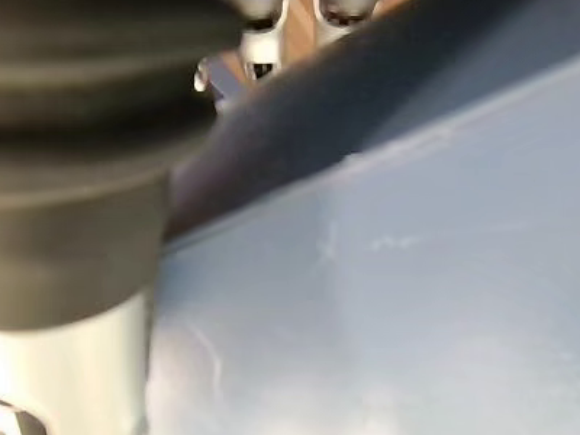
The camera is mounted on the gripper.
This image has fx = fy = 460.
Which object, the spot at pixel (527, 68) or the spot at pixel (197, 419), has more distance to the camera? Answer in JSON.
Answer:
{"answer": "spot at pixel (197, 419)"}
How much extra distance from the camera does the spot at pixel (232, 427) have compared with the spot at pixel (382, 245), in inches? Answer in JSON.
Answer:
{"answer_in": 1.3}
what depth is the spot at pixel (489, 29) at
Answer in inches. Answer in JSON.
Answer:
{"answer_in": 3.2}
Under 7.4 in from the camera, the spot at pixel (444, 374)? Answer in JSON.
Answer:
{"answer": true}
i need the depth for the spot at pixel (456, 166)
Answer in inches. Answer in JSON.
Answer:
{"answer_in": 2.8}
